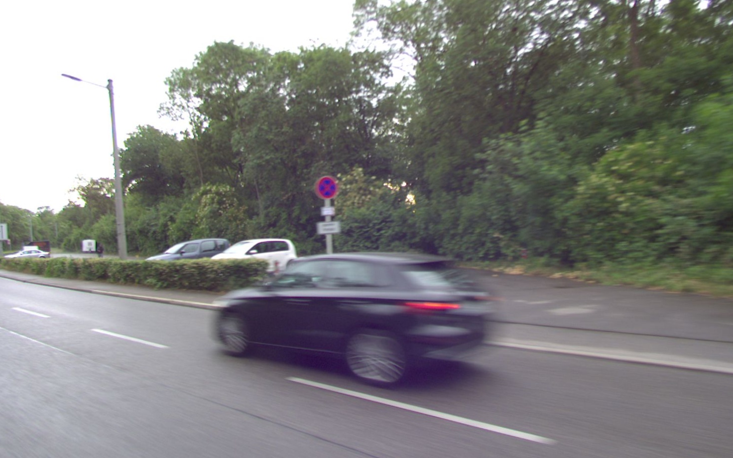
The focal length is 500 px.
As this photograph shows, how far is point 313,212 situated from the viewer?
3733 cm

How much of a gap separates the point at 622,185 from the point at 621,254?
2.09m

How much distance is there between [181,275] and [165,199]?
47346 millimetres

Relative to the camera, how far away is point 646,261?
13.8 m

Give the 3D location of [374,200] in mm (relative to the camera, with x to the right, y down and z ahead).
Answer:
(453, -1641, 29632)

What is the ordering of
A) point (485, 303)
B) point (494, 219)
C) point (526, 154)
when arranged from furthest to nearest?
point (494, 219)
point (526, 154)
point (485, 303)

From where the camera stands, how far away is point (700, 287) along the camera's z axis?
11546 mm

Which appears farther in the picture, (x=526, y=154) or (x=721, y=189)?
(x=526, y=154)

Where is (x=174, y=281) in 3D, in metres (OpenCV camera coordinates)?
(-6.44, 1.72, 16.58)

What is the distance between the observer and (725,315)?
27.8 ft

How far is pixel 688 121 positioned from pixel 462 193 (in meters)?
9.66

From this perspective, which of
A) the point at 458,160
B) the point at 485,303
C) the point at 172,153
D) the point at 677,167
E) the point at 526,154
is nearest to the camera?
the point at 485,303

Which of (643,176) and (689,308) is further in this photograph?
(643,176)

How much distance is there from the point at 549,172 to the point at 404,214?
10.3 metres

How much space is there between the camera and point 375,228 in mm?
27585

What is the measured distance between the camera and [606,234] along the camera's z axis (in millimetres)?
15229

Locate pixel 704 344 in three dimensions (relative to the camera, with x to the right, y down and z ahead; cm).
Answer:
(459, 153, 674)

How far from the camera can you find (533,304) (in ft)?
14.9

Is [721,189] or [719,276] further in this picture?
[721,189]

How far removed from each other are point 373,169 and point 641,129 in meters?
18.1

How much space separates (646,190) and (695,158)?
167 centimetres

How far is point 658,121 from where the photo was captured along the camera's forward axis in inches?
693

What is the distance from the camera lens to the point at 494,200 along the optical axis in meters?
20.4
